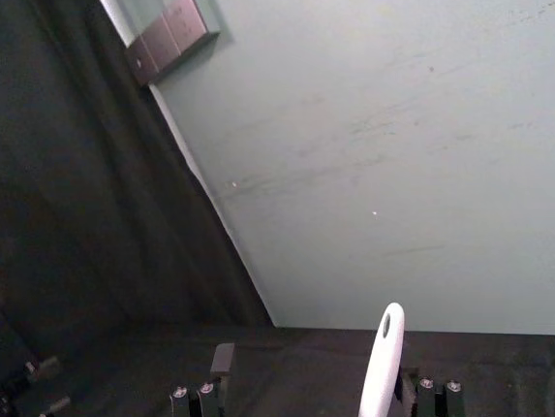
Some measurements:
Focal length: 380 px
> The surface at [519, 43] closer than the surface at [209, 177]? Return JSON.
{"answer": true}
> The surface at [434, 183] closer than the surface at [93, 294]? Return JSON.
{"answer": true}
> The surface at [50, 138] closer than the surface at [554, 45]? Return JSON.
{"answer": false}
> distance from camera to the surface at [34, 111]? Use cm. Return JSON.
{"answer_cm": 82.8}
